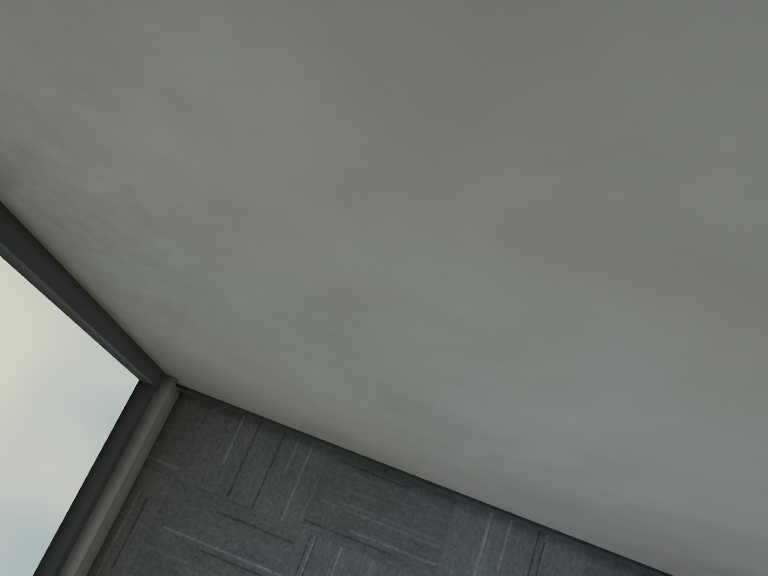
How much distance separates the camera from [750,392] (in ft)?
2.763

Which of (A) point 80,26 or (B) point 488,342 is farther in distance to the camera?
(B) point 488,342

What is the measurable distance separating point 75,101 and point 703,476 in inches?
46.65

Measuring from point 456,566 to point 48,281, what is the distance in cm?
162.4

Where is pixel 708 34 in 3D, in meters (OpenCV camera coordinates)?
(0.208, -0.163, 0.423)

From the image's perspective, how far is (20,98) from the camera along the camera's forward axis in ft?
2.806

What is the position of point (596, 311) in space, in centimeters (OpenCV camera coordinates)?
(25.8, 2.9, 80.1)

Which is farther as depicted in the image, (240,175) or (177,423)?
(177,423)

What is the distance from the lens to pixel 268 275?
3.607 ft

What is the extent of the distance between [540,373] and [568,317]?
227 mm

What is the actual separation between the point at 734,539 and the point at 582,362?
0.906 m

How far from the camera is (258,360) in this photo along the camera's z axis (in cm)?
166.0

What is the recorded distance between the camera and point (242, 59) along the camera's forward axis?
61.8cm

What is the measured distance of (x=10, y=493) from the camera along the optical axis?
5.767 ft

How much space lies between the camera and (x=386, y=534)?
2.333 metres

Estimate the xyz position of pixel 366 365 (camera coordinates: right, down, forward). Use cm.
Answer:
(-3.6, 15.9, 135.6)

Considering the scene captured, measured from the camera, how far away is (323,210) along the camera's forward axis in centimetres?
82.6

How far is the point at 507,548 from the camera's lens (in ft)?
7.634

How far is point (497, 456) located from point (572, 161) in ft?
3.920

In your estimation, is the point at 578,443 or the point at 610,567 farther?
the point at 610,567

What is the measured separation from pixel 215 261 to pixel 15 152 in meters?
0.345

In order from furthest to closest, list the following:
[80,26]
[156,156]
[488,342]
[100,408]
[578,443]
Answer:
1. [100,408]
2. [578,443]
3. [488,342]
4. [156,156]
5. [80,26]

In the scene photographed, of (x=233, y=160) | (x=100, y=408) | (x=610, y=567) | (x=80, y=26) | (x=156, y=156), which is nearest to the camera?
(x=80, y=26)
